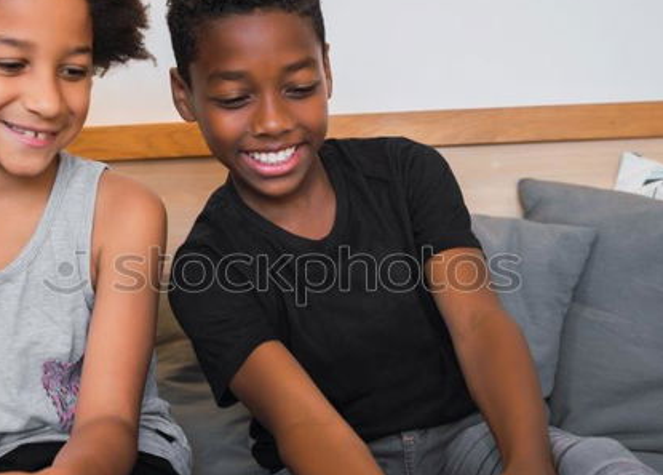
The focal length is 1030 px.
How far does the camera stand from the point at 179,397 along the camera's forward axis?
4.35 feet

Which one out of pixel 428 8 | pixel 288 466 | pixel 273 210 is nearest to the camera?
pixel 288 466

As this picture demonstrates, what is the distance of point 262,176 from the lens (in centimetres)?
114

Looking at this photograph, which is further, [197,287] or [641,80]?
[641,80]

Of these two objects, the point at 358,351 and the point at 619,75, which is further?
the point at 619,75

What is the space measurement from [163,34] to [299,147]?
1.79 ft

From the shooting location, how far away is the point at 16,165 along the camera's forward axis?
1.07 m

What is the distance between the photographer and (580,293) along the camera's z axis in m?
1.34

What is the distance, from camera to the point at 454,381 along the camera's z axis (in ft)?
3.72

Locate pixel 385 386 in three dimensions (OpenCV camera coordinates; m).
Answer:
(0.06, 0.16, 1.11)

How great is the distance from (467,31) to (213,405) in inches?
27.3

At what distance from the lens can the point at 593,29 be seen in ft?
5.20

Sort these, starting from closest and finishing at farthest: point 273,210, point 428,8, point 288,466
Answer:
1. point 288,466
2. point 273,210
3. point 428,8

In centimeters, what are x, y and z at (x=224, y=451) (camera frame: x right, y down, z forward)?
(-13, 26, 126)

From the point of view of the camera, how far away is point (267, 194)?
3.82ft

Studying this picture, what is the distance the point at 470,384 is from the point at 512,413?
9cm

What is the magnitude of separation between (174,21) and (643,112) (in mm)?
745

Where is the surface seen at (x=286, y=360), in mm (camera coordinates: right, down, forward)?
(-46, 125, 1046)

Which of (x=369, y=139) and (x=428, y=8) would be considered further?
(x=428, y=8)

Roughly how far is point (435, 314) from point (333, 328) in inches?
4.8

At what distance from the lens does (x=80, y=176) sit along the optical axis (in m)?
1.14

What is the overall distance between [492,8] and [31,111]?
31.5 inches

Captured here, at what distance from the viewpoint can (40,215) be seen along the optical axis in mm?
1126
